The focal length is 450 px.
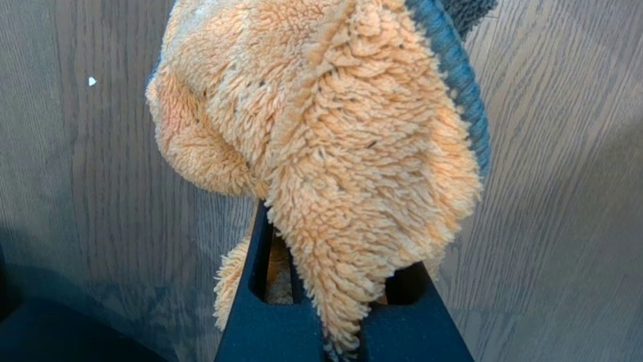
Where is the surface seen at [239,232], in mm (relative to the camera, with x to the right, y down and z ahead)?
(-87, 54, 464)

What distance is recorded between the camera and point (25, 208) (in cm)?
43.6

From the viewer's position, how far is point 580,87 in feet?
1.352

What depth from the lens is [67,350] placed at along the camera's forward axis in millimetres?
420

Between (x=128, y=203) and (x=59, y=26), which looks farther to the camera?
(x=128, y=203)

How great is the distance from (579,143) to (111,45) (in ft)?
1.423

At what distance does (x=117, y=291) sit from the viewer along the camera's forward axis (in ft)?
1.590

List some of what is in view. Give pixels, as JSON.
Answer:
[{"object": "orange cloth", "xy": [325, 101]}]

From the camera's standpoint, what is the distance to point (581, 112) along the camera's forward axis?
0.422 m

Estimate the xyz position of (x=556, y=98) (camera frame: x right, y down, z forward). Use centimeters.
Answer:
(20.9, -7.4, 41.6)

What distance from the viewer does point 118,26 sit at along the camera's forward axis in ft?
1.202

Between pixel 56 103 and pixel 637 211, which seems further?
pixel 637 211

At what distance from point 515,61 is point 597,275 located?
25.5cm

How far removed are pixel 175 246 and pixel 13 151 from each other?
7.21 inches

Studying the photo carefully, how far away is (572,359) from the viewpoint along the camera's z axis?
53.8cm

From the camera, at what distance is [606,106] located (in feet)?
1.380

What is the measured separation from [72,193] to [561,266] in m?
0.510

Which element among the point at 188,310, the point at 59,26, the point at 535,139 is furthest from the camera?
the point at 188,310
